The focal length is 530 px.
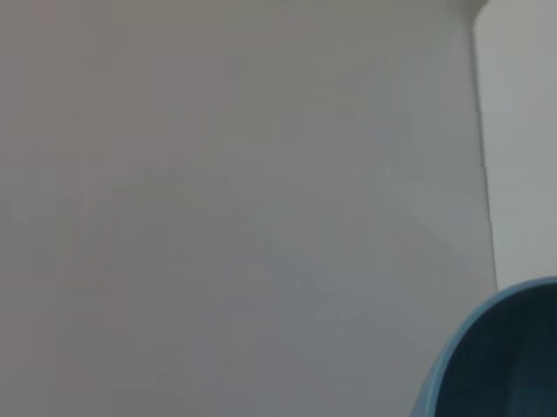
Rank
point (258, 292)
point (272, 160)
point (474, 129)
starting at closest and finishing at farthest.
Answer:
point (258, 292) < point (272, 160) < point (474, 129)

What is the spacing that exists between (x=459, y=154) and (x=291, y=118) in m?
0.19

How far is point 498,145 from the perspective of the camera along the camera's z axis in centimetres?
51.7

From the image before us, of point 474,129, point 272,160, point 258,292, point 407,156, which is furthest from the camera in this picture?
point 474,129

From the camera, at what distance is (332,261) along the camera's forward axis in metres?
0.37

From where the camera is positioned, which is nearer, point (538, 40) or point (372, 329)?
point (372, 329)

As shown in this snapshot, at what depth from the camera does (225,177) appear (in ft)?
1.17

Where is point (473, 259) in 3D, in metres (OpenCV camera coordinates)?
(0.170, 0.041, 0.453)

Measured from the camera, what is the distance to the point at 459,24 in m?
0.63

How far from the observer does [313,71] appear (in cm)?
45.3

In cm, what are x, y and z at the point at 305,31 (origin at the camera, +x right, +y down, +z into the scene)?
(2.9, -15.9, 47.3)

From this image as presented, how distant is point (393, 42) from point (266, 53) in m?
0.17

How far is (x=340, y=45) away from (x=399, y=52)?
7.8cm

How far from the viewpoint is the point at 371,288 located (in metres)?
0.38

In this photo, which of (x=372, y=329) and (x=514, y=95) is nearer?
(x=372, y=329)

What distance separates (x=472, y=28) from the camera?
62.2 cm

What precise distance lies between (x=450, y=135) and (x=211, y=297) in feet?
1.04

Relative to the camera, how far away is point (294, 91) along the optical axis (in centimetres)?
43.0

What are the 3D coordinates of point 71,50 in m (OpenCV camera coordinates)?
(-0.131, -0.105, 0.350)

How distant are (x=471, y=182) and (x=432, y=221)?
8.4 centimetres

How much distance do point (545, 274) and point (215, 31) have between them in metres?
0.32

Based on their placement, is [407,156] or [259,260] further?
[407,156]

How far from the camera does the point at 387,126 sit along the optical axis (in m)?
0.47
